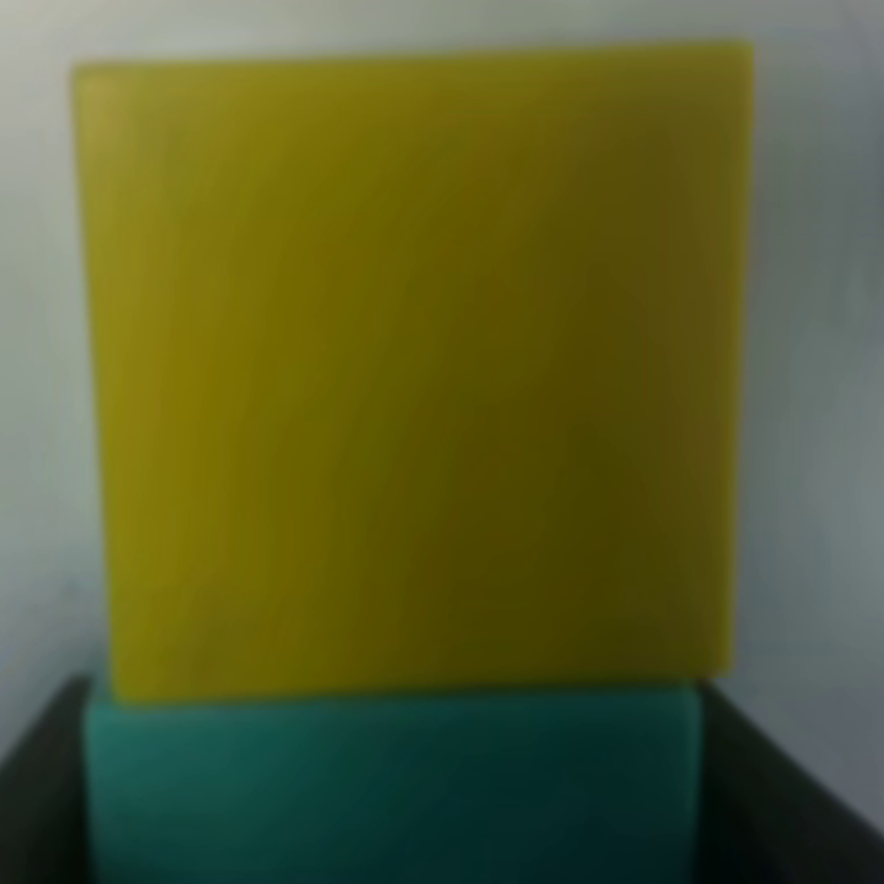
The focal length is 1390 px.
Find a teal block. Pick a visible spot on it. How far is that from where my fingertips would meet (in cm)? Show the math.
Where the fingertips would meet: at (347, 734), depth ≈ 12.0 cm
Teal block: at (388, 784), depth ≈ 10.1 cm
Ahead = object depth - fingertip depth = 10.1 - 12.0 = -1.9 cm
Right of the fingertips ≈ 0.3 cm
Down from the fingertips ≈ -0.1 cm
Total distance = sqrt(ahead^2 + right^2 + down^2) = sqrt((-1.9)^2 + 0.3^2 + (-0.1)^2) = 1.9 cm
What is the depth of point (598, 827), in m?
0.10
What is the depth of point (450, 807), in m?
0.10
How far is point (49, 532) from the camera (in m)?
0.12
